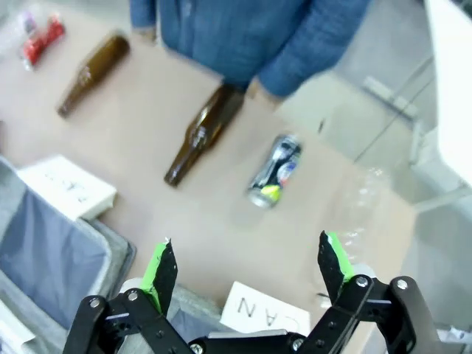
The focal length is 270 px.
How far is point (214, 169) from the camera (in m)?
0.447
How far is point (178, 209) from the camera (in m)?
0.421
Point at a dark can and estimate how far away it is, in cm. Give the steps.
Position in the image: (274, 172)
Edge pixels: (257, 205), (293, 136)
Size in pixels = sqrt((293 - 257)^2 + (205 - 136)^2) = 78 px
Real size ≈ 12.8 cm
Depth = focal length * real size / size in pixels = 270 * 12.8 / 78 = 44.3 cm
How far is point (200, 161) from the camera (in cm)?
44.8
